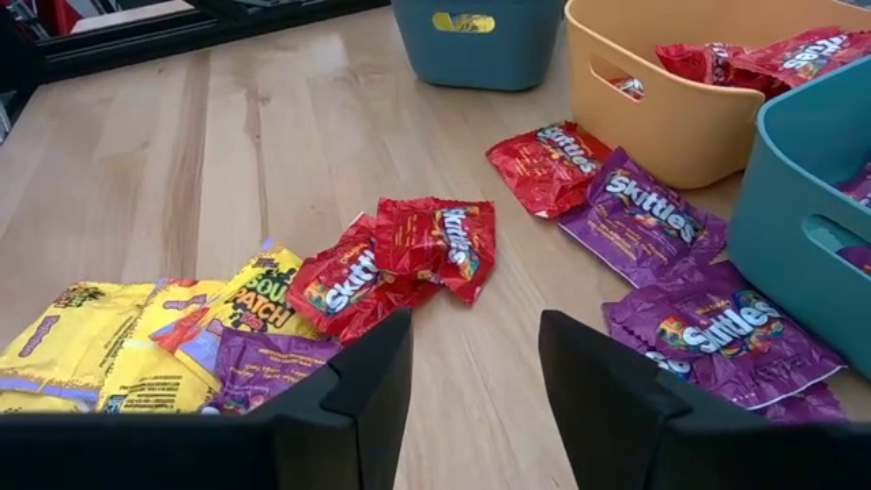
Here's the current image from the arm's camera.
[request] If the teal bin near column 479, row 41 were slid to the red candy packet near column 549, row 161, which way would it move in the image, down or up?
[reply] down
[request] In the picture, would the orange bin near column 685, row 129 be moved right or left to get to the red candy packet near column 549, row 161?
[reply] left
[request] To get to the teal bin near column 479, row 41 in this view, which way must the orange bin near column 685, row 129 slide, left or right?
[reply] left
[request] Is the purple packet near column 640, row 226 more than 18cm wide? True or false?
[reply] false
